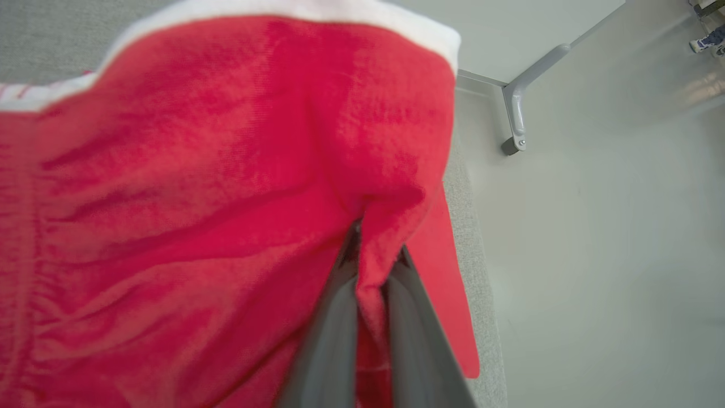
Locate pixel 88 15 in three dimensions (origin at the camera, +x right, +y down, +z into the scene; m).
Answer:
(-0.159, -0.110, 0.152)

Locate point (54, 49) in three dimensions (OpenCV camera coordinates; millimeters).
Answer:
(-165, -83, 138)

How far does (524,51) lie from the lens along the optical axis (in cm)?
69.6

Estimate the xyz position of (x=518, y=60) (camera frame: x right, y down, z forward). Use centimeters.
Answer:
(41.4, -37.7, 72.5)

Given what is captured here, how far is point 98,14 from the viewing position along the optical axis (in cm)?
15.4

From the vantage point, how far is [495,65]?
0.74 metres

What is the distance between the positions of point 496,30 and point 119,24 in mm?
710

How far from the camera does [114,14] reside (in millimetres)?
158

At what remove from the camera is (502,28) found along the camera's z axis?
0.62m

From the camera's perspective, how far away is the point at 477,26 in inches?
24.04

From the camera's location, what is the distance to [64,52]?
0.14 meters

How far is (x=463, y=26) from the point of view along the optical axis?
0.60 meters

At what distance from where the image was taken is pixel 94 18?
15.2 cm
